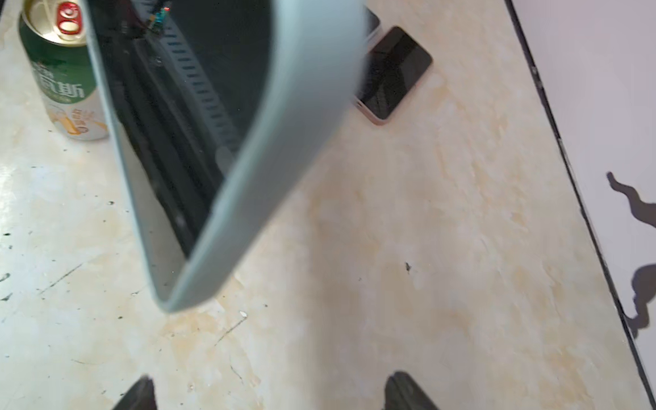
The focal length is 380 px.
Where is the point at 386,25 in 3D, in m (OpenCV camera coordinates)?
(0.077, -0.234, 0.536)

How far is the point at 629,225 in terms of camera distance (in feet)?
1.859

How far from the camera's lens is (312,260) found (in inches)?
14.58

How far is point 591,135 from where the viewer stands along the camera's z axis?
607mm

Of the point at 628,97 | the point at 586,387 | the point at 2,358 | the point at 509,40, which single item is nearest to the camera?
the point at 2,358

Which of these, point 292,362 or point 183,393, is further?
point 292,362

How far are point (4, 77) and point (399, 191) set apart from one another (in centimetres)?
40.3

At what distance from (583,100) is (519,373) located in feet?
1.315

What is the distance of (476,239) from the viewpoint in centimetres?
47.1

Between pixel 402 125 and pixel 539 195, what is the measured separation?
209 mm

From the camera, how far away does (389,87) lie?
48.2cm

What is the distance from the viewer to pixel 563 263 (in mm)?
519

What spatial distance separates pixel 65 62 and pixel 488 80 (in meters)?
0.548

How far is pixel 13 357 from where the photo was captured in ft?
0.798

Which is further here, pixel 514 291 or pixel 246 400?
pixel 514 291

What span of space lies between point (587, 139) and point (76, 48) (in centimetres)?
66.1

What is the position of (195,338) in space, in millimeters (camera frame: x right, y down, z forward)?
(-109, 100, 302)

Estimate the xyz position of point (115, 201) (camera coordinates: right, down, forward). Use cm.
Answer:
(-18.4, -0.3, 30.5)

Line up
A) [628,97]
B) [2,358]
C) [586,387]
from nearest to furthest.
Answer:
[2,358] < [586,387] < [628,97]

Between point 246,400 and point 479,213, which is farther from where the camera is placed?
point 479,213

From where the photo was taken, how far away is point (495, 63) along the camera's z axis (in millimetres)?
609

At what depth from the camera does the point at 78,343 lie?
0.864 ft

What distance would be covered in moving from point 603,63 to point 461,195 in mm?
312
